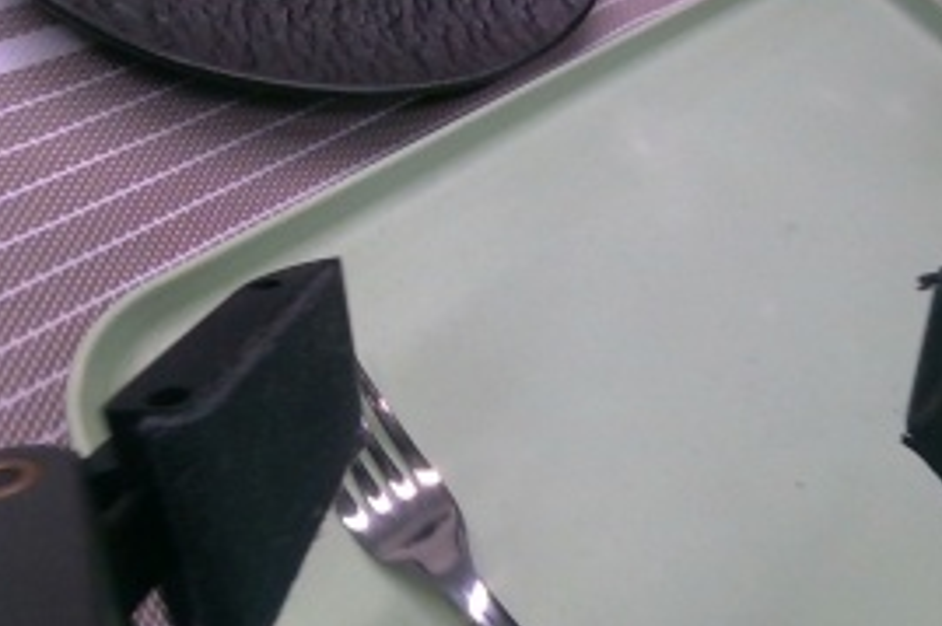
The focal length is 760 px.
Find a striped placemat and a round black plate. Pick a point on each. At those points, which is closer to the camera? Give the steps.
Striped placemat: at (57, 166), depth ≈ 19.9 cm
Round black plate: at (330, 26), depth ≈ 23.1 cm
Comparison: 19.9 < 23.1
Closer: striped placemat
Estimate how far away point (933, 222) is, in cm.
29.2
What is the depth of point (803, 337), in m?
0.245
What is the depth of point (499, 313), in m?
0.216
